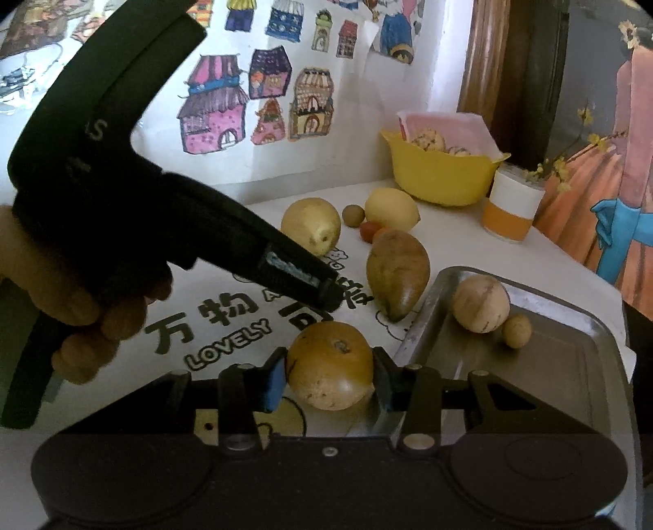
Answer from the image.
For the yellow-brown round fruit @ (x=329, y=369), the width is 3.5 cm.
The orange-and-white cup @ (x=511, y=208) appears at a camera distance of 36.5 cm.
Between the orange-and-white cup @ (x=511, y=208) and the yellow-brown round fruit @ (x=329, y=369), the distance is 38.4 cm.
